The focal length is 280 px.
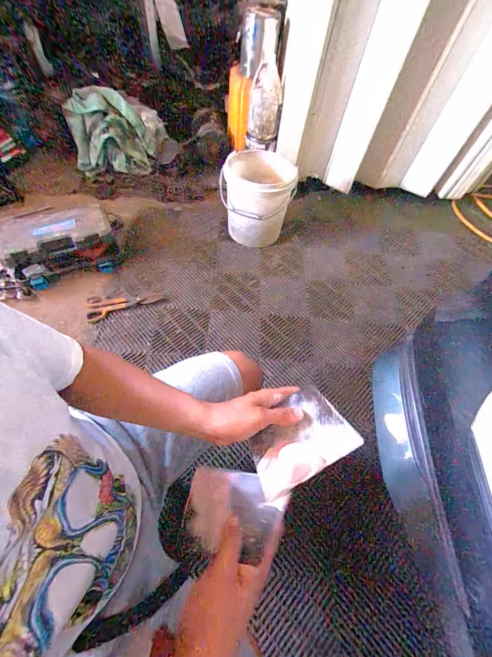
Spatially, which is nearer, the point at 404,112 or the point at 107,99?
the point at 404,112

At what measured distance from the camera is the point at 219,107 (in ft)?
5.196

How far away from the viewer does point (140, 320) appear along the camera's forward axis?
1060mm

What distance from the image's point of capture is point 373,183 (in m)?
1.546

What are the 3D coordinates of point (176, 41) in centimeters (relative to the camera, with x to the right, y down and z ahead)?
(-33.4, -137.5, 135.3)

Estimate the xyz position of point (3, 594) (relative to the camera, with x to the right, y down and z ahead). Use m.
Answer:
(-0.195, 0.214, 0.220)

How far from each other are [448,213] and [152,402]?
1314 mm

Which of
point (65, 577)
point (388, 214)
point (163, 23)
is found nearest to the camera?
point (65, 577)

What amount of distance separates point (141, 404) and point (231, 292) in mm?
835

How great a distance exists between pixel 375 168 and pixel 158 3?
3.965ft

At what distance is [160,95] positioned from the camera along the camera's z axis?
1.450m

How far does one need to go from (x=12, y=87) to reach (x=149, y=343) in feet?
4.137

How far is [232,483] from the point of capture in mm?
378

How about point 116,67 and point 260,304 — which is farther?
point 116,67

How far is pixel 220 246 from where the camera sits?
1340mm

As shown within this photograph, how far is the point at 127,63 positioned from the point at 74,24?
235 millimetres

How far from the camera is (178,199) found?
56.17 inches

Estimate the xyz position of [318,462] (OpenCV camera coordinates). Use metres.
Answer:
(0.092, 0.171, 0.353)

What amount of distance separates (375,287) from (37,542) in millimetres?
1205

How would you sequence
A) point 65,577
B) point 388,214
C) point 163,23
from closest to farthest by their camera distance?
point 65,577 < point 388,214 < point 163,23

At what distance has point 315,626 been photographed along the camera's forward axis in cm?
67.1

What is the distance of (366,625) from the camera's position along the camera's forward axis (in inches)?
26.30
